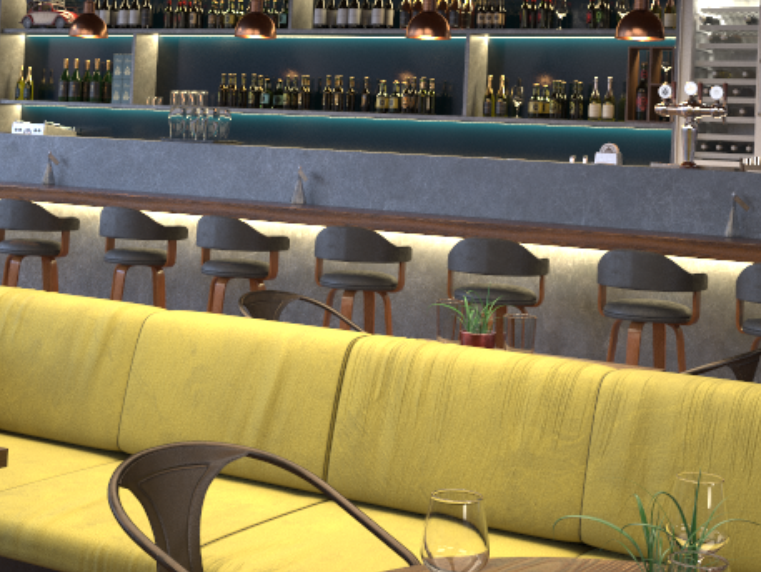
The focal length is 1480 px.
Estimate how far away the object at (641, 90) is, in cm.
923.8
